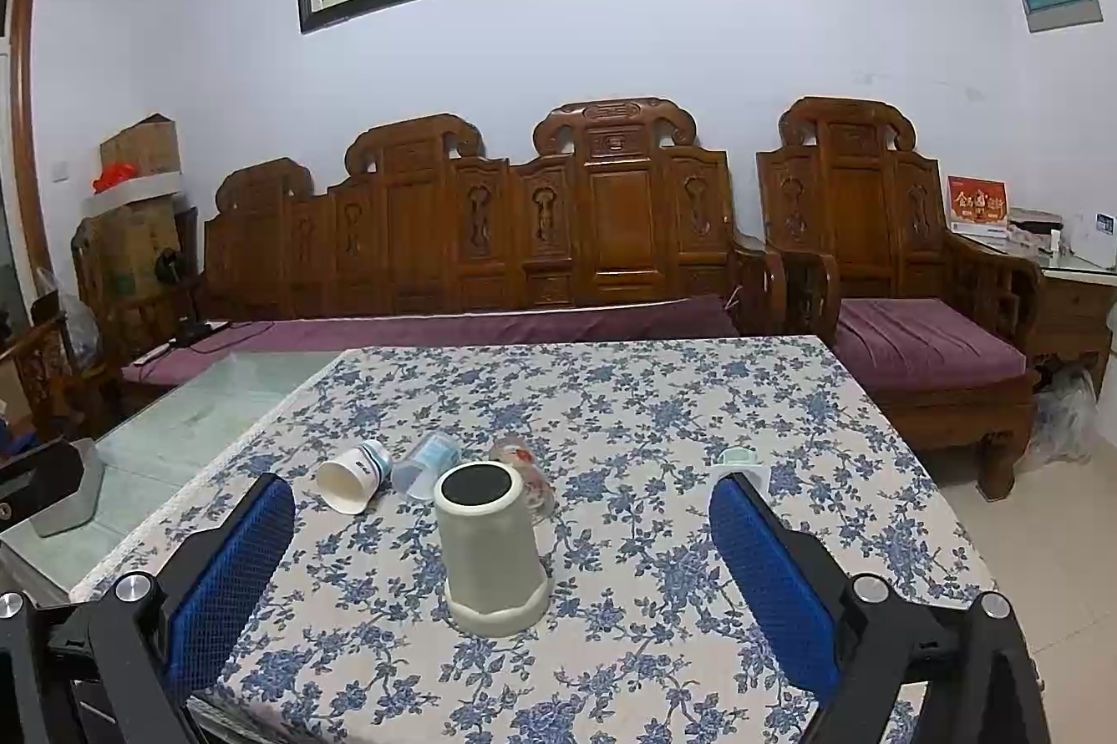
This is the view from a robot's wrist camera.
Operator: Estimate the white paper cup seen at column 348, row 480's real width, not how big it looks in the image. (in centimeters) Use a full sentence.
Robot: To grasp the white paper cup seen at column 348, row 480, the gripper must open about 6.1 cm.
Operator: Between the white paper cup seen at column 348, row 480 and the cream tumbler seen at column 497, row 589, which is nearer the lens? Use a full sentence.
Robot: In the depth comparison of the cream tumbler seen at column 497, row 589 and the white paper cup seen at column 348, row 480, the closer one is the cream tumbler.
